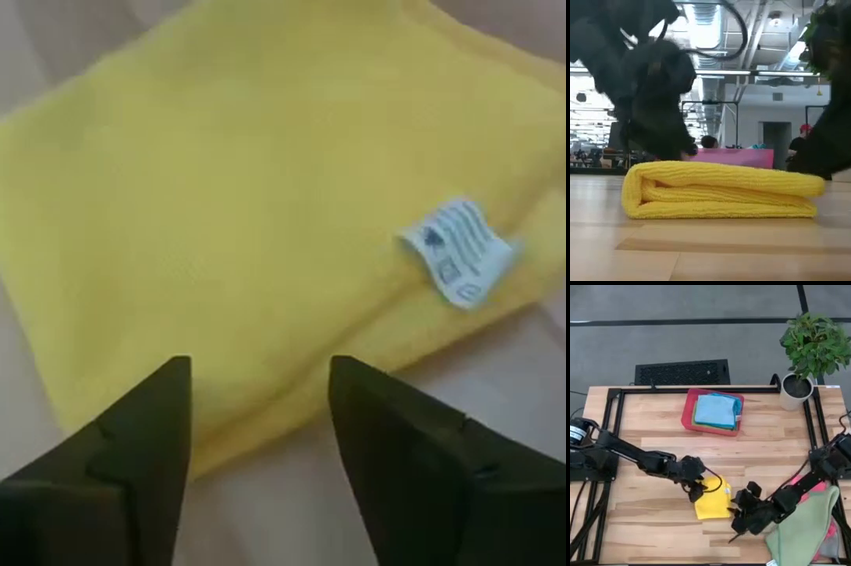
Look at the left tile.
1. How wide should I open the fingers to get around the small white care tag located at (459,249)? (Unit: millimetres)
24 mm
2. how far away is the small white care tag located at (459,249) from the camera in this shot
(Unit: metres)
0.121 m
